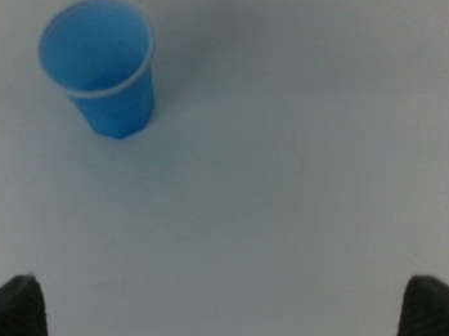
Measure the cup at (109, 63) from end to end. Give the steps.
Physical size ~ 8.5 cm
Endpoints: (64, 9), (151, 112)
Size in the image = sqrt((151 - 64)**2 + (112 - 9)**2) = 135 px
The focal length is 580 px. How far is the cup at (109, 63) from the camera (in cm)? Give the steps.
Distance = focal length * physical size / size in the image = 580 * 8.5 / 135 = 36.5 cm
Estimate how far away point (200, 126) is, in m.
0.411
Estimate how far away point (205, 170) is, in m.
0.394
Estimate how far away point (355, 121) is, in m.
0.402
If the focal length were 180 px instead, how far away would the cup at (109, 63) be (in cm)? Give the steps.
Distance = focal length * physical size / size in the image = 180 * 8.5 / 135 = 11.3 cm
